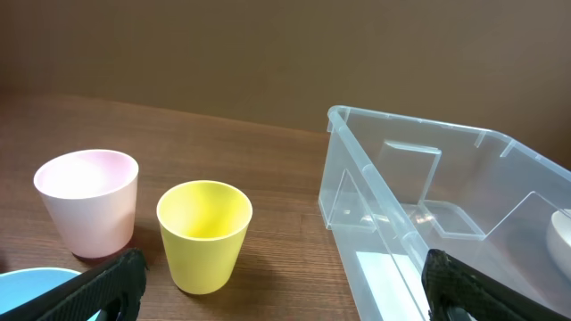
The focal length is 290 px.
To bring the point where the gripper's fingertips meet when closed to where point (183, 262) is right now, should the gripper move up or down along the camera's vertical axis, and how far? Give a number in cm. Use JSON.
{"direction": "down", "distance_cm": 4.8}

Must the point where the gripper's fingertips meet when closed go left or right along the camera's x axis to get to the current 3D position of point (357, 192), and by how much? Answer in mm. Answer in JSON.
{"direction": "right", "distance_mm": 70}

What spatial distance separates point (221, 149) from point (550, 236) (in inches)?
18.30

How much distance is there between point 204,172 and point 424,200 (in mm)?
339

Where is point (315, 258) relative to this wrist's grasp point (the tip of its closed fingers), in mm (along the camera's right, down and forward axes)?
(33, 75, 230)

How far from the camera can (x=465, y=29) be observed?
0.54 meters

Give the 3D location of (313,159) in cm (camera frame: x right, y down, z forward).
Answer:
(4.9, -0.4, 53.0)

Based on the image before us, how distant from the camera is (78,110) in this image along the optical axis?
517 millimetres

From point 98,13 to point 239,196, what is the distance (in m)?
0.46

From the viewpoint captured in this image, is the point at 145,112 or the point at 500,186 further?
the point at 145,112

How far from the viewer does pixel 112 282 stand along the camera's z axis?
0.08m

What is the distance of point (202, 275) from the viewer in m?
0.24

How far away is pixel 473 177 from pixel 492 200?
4.2cm

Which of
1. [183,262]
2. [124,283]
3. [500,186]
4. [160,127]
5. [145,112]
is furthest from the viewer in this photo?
[145,112]

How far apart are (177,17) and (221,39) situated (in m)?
0.08

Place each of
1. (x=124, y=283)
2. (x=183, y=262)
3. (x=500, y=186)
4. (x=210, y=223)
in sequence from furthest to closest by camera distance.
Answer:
(x=500, y=186) → (x=210, y=223) → (x=183, y=262) → (x=124, y=283)

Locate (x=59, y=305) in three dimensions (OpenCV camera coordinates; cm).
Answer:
(-4.8, 3.1, 6.1)

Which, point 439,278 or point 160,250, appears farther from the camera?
point 160,250

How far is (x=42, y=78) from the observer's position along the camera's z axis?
21.38 inches

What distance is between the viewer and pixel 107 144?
43.9 centimetres

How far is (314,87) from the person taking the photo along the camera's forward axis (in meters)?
0.58

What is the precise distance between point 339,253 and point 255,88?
374 mm

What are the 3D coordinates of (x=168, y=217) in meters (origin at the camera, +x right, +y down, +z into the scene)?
(-0.103, 0.049, 0.252)

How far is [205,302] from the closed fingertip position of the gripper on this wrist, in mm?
198

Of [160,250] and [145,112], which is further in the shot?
[145,112]

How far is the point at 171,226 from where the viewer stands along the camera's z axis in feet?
0.85

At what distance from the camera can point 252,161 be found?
18.85 inches
